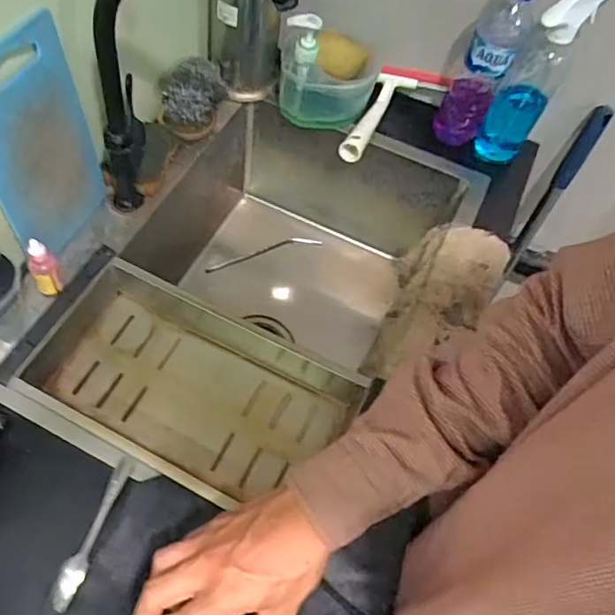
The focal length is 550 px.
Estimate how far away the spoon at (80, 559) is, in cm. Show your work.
Edge pixels: (130, 458), (54, 611)
True span across the view: about 16.0 cm
Span in pixels = sqrt((130 - 54)^2 + (611 - 458)^2) = 171 px
Depth = focal length * true span / span in pixels = 550 * 16.0 / 171 = 51.5 cm
